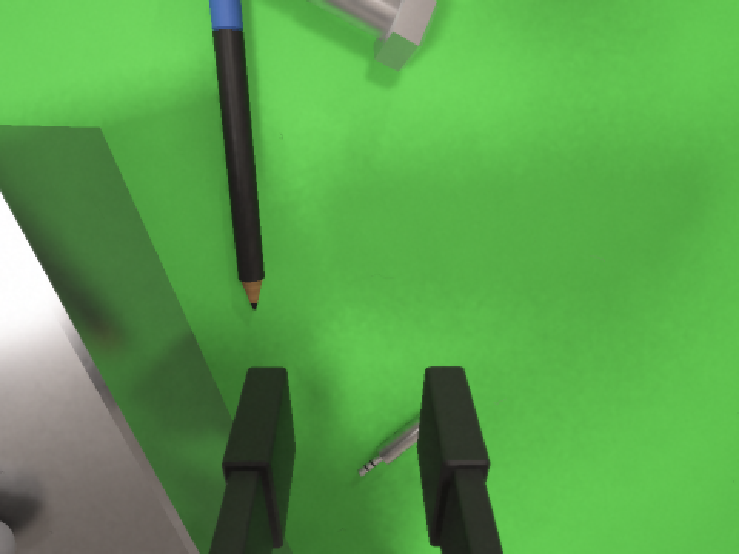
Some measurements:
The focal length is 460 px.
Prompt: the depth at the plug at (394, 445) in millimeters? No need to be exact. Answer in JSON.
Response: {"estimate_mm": 218}

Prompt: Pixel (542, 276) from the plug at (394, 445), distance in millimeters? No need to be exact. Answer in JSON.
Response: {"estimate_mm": 106}

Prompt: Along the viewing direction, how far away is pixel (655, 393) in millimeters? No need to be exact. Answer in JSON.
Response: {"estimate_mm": 263}

